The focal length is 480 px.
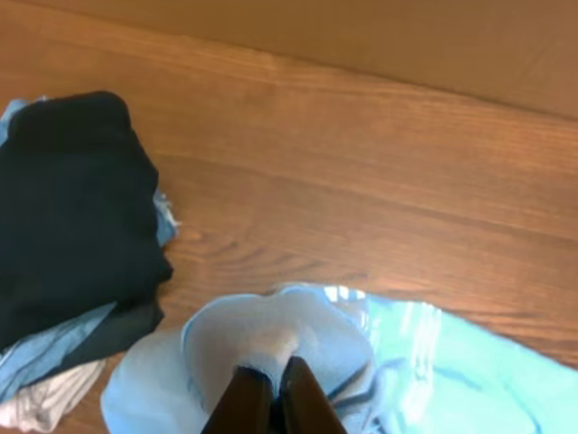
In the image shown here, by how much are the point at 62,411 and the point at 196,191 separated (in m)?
0.258

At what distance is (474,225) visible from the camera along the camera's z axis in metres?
0.551

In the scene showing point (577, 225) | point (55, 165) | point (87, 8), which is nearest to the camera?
point (55, 165)

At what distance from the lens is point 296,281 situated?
1.709 ft

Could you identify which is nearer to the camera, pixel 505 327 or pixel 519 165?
pixel 505 327

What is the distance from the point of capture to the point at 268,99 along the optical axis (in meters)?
0.592

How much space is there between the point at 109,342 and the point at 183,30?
0.393 metres

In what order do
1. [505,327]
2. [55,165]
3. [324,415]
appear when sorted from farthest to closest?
[505,327]
[55,165]
[324,415]

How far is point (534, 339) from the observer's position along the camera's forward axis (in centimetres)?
51.3

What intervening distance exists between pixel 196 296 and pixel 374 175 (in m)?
0.246

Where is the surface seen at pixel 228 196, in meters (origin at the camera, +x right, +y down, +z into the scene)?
(-0.070, -0.024, 0.549)

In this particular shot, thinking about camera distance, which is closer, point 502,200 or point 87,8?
point 502,200

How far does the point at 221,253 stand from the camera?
0.528 m

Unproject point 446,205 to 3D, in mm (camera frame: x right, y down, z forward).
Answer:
(182, -14, 558)

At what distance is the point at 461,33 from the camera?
51.4cm

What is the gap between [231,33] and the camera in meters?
0.593

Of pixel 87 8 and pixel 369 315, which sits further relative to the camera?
pixel 87 8

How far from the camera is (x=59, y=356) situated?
41.4 cm

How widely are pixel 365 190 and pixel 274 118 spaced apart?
142mm

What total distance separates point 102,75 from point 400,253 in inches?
16.75

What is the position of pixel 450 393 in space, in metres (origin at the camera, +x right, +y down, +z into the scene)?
(0.140, 0.153, 0.418)

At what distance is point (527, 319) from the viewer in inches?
20.46

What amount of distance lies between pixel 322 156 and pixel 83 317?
1.028 ft
